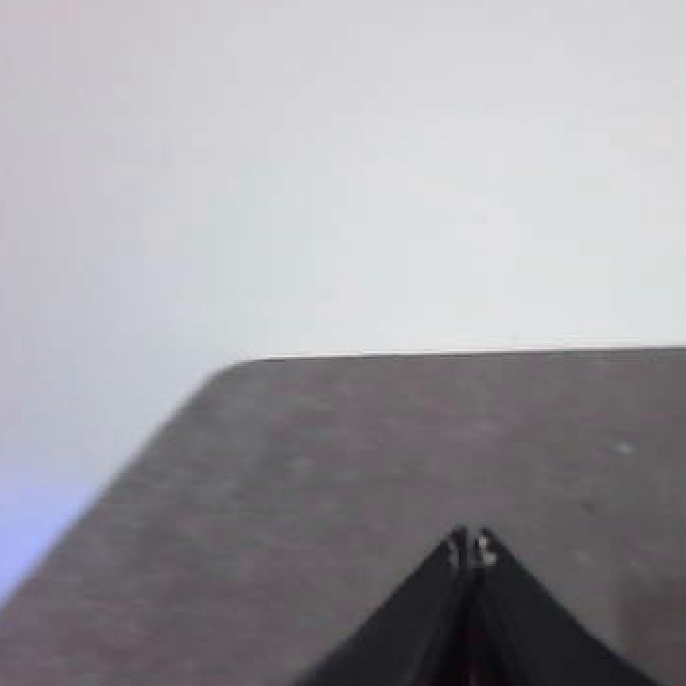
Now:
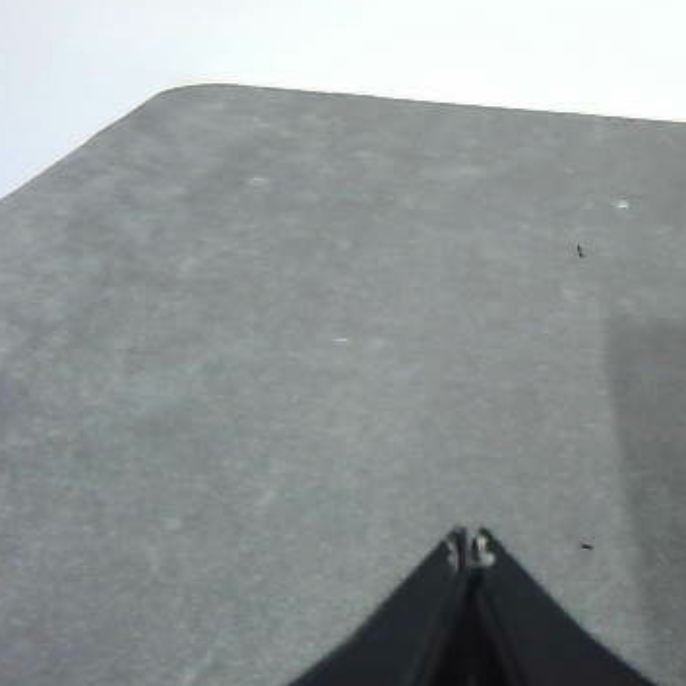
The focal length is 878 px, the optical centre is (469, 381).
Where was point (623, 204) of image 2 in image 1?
[625, 448]
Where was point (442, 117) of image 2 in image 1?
[459, 368]
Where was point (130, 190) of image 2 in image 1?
[192, 489]
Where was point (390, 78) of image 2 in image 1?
[410, 339]
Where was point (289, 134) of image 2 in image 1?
[325, 406]
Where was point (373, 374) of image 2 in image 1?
hidden
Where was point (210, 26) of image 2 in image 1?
[250, 314]
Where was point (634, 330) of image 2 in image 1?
[643, 592]
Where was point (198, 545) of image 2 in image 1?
out of view
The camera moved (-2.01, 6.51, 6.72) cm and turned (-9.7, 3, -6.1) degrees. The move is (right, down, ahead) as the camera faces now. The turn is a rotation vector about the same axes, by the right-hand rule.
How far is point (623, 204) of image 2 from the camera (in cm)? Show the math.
Same point in image 1: (625, 448)
Lens distortion: small
Without the rotation = (625, 448) rotated by (9.7, -3, 6.1) degrees = (578, 313)
Disparity in y = 313 − 204 = 109 px
Pixels from centre = 313 − 381 = -68 px
Depth = (focal length × move down − pixels from centre × move ahead) / disparity = (878 × 6.51 − (-68) × 6.72) / 109 = (5715.78 − (-456.96)) / 109 = 6172.74 / 109 = 56.6 cm
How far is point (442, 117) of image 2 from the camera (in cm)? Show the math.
Same point in image 1: (459, 368)
Lens distortion: small
Without the rotation = (459, 368) rotated by (9.7, -3, 6.1) degrees = (422, 214)
Disparity in y = 214 − 117 = 97 px
Pixels from centre = 214 − 381 = -167 px
Depth = (focal length × move down − pixels from centre × move ahead) / disparity = (878 × 6.51 − (-167) × 6.72) / 97 = (5715.78 − (-1122.24)) / 97 = 6838.02 / 97 = 70.5 cm
